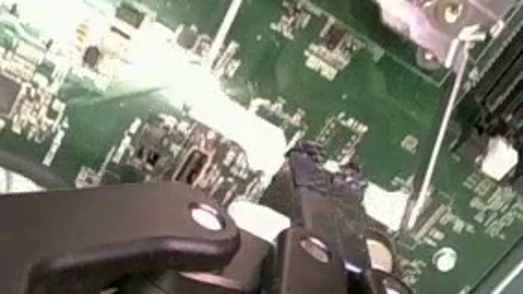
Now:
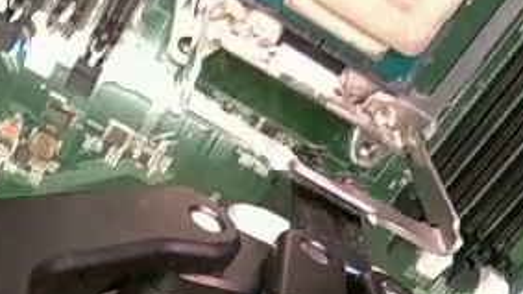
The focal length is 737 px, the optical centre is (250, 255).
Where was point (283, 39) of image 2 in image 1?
out of view
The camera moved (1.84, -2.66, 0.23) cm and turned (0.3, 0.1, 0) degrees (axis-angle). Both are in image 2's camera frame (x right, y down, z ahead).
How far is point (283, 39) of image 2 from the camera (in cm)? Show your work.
Same point in image 1: out of view, so can't triangulate
Estimated depth ≈ 18.1 cm
